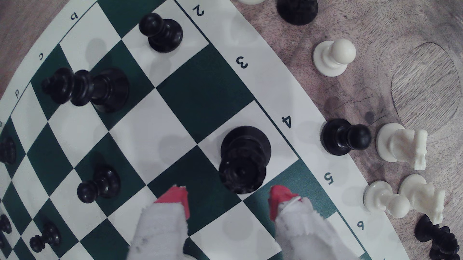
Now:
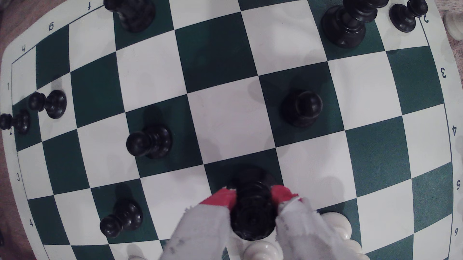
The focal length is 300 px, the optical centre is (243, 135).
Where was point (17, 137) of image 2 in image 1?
[2, 250]
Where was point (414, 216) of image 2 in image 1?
[271, 233]
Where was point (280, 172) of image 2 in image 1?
[120, 233]
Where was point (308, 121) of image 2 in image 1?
[110, 193]
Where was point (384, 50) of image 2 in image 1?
[154, 88]
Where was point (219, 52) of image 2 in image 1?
[50, 160]
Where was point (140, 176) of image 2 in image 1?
[59, 257]
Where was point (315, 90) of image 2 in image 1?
[110, 161]
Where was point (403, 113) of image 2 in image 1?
[198, 141]
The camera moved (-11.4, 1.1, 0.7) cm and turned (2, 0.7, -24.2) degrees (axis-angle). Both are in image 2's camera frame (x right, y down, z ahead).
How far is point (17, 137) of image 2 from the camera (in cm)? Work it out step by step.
In image 1: (2, 250)
Lens distortion: too large to triangulate
Depth ≈ 15.8 cm
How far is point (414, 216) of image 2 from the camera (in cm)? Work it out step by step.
In image 1: (271, 233)
Lens distortion: too large to triangulate
Depth ≈ 14.5 cm
